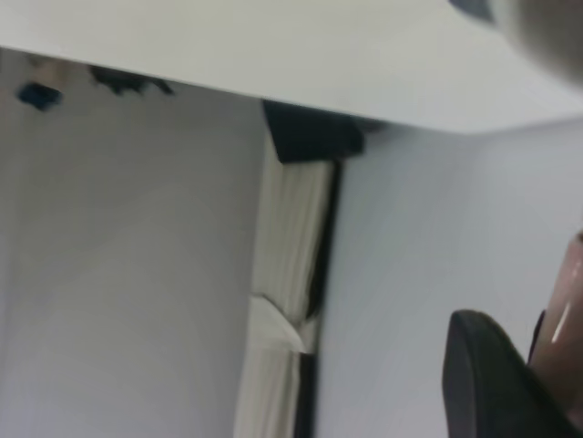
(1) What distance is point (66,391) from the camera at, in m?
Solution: 1.290 metres
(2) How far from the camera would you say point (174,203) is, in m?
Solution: 1.346 metres
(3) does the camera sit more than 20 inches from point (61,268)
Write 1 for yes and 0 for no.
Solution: 1
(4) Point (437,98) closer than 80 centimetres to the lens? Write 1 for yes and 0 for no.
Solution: 1
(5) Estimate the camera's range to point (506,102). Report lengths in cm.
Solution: 46.2 centimetres
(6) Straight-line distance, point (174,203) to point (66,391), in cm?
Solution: 49.5 centimetres
